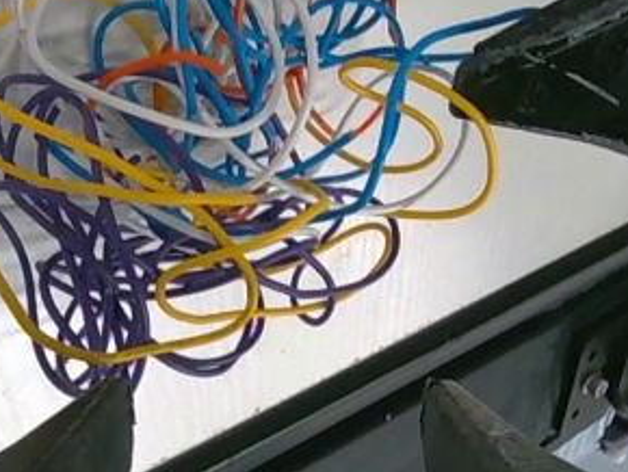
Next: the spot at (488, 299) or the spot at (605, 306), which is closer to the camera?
the spot at (488, 299)
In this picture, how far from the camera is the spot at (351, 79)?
24.1 centimetres
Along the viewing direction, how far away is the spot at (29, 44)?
17.1 centimetres
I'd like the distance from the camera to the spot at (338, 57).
23.0 centimetres
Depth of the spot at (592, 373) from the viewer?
43.0 centimetres
